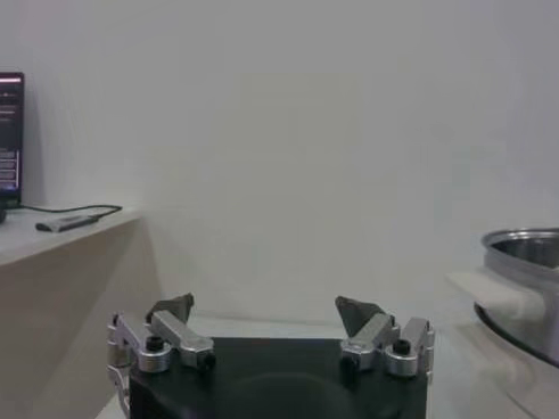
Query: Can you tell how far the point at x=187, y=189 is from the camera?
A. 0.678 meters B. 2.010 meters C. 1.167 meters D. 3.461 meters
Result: A.
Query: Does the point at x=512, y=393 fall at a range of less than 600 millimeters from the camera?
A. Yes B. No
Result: A.
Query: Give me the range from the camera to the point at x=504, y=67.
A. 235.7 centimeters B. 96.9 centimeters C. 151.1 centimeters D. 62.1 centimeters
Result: D.
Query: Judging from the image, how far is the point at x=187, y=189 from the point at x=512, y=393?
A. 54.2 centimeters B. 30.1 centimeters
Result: A.
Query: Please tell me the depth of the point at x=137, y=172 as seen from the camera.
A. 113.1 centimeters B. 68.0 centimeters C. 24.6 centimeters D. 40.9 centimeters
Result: B.
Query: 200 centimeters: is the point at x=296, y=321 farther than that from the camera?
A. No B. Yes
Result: A.
